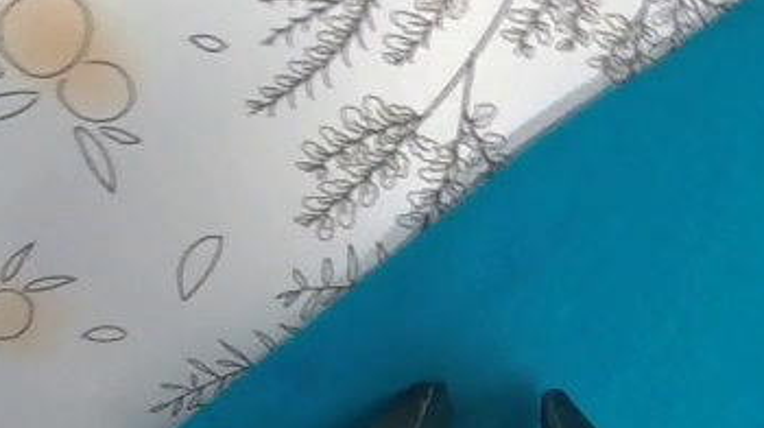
<question>Quick sanity check: is the teal cloth at (751, 217) closer than 4 cm to the end effector tips? Write 1 for yes and 0 for no.</question>
<answer>0</answer>
